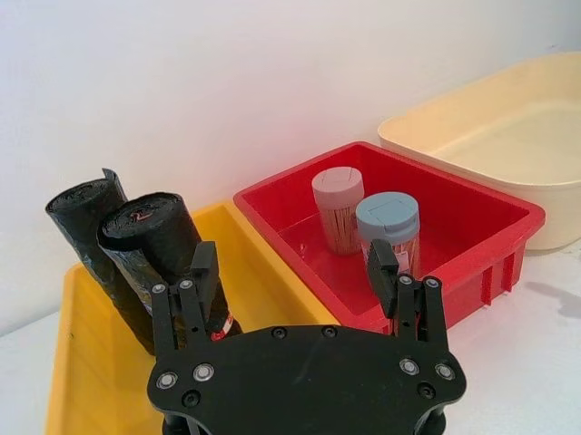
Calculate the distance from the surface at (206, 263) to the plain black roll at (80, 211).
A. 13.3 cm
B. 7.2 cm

A. 13.3 cm

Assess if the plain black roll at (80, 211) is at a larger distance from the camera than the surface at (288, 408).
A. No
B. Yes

B. Yes

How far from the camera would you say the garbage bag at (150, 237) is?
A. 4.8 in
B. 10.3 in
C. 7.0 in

C. 7.0 in

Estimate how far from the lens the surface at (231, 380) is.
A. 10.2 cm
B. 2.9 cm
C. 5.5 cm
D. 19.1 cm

A. 10.2 cm

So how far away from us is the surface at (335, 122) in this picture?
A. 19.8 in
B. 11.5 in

A. 19.8 in

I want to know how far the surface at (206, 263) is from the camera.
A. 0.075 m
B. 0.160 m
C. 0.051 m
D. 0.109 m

B. 0.160 m

